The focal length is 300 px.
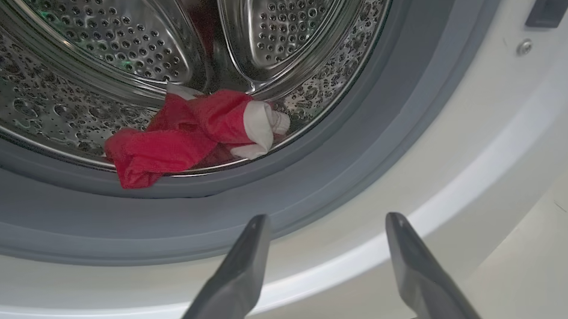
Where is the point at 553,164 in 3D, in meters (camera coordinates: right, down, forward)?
(0.202, 0.002, 0.192)

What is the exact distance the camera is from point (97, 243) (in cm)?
19.0

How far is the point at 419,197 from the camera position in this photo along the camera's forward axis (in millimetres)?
216

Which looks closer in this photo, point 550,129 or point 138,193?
point 550,129

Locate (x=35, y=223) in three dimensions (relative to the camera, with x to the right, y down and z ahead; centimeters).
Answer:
(-14.2, 3.7, 17.9)

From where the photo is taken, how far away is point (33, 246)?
0.178 m

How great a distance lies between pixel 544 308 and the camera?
0.465 meters

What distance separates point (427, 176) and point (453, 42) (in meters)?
0.095

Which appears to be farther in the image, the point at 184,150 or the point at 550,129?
the point at 184,150

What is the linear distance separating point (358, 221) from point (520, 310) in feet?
1.647

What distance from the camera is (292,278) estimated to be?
0.816 ft

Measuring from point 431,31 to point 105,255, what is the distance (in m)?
0.233

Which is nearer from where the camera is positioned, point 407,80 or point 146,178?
point 407,80

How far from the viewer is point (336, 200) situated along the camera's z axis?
202mm

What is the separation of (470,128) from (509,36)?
5.8cm

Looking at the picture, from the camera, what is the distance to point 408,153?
0.610 ft

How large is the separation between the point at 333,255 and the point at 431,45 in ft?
0.572

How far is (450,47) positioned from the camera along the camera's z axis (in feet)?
0.479

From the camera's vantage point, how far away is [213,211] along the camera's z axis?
21.9 cm

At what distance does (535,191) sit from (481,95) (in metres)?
0.120

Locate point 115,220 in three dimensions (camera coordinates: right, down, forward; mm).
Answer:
(-110, 41, 204)
